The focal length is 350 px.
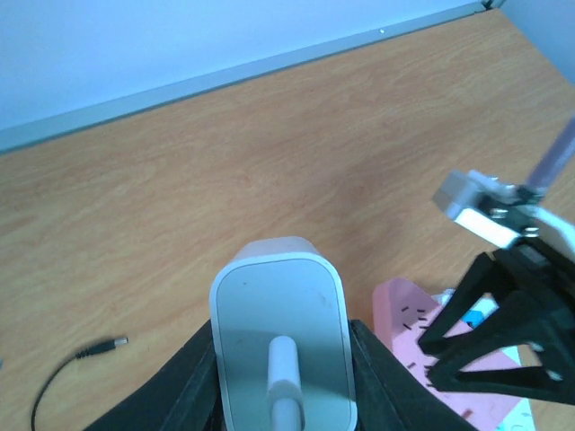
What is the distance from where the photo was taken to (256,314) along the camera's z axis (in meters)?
0.071

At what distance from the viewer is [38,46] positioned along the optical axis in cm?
27.2

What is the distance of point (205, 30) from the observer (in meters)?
0.351

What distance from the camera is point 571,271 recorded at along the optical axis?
0.584ft

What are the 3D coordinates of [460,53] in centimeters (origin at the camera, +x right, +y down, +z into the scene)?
(27.6, -25.0, 54.7)

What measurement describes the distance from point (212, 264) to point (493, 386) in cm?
22.3

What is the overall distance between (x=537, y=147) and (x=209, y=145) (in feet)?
1.519

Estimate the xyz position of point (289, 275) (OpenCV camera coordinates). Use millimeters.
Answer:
(1, 13, 71)

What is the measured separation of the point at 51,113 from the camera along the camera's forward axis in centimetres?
33.3

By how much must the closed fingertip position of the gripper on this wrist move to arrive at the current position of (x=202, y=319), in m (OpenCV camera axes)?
(-0.069, 0.055, 0.197)

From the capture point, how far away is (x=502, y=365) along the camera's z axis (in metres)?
0.279

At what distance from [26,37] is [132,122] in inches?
4.15

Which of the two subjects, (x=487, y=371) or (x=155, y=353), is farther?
(x=155, y=353)

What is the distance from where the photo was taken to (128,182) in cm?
32.4

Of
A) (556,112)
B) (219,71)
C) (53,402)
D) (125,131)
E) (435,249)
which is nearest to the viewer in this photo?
(53,402)

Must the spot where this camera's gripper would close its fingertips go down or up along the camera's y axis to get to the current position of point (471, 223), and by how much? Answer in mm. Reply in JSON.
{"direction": "up", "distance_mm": 29}

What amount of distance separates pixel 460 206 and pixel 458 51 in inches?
18.86

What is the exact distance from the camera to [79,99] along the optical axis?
1.110ft

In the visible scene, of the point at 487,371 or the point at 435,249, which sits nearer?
the point at 487,371

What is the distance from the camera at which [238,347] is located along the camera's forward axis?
0.231 ft

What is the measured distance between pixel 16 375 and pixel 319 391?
27.3 cm

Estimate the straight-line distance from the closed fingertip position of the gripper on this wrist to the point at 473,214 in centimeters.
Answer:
13.1

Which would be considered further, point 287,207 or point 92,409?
point 287,207

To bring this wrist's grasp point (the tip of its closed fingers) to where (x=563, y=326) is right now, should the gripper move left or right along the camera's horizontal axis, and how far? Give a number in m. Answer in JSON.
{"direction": "right", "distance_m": 0.134}

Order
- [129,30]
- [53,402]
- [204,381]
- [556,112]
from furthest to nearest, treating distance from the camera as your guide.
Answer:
[556,112]
[129,30]
[53,402]
[204,381]

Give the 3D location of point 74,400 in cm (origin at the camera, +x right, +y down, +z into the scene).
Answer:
(-15.0, 13.4, 24.7)

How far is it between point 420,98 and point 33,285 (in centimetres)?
48.3
